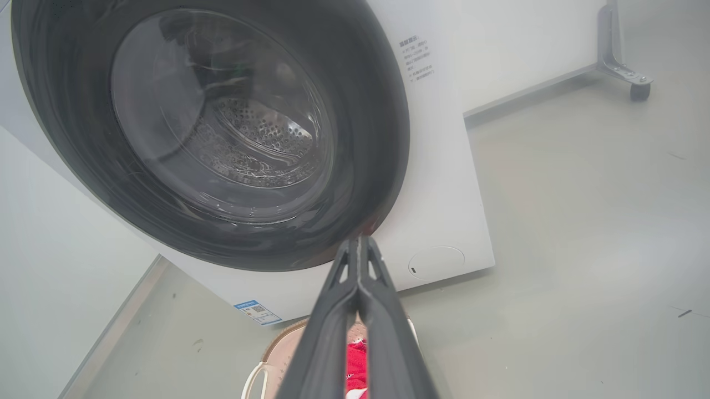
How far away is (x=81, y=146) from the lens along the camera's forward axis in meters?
0.33

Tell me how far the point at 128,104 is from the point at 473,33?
882 mm

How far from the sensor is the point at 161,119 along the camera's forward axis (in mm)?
379

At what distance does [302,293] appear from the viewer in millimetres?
636

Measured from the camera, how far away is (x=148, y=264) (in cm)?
124.8

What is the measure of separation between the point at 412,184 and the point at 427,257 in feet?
0.65

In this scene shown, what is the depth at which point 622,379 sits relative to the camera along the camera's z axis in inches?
15.23

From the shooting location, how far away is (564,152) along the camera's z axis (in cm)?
72.6

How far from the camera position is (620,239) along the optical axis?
1.705 ft

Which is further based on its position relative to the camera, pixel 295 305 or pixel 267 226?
pixel 295 305

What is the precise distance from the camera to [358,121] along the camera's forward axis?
0.33 m

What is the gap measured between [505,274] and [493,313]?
0.296 feet

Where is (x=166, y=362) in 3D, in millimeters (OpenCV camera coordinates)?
(-596, 448, 851)

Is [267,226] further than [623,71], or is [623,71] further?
[623,71]

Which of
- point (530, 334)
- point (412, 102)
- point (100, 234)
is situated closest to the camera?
point (412, 102)

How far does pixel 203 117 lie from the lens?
0.40 meters

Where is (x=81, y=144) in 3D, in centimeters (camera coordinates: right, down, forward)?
(-34.6, -9.7, 33.3)

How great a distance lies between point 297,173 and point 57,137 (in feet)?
0.99

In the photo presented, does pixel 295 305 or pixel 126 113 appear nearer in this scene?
pixel 126 113

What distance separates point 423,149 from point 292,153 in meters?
0.21

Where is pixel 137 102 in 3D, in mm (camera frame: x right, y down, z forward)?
(-289, -158, 356)

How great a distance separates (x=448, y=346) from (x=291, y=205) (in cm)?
40.4

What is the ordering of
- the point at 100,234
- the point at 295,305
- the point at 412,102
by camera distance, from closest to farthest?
the point at 412,102, the point at 295,305, the point at 100,234
